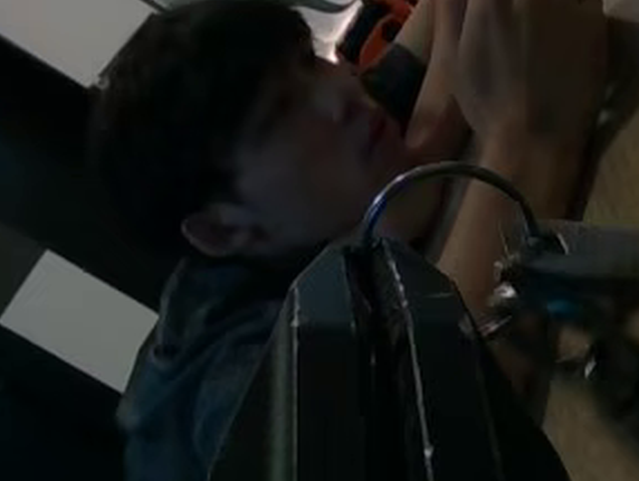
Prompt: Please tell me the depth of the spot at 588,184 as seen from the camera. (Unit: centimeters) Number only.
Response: 45.2

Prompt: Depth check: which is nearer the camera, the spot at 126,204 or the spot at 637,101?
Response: spot at 637,101

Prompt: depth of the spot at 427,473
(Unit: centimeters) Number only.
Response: 7.0

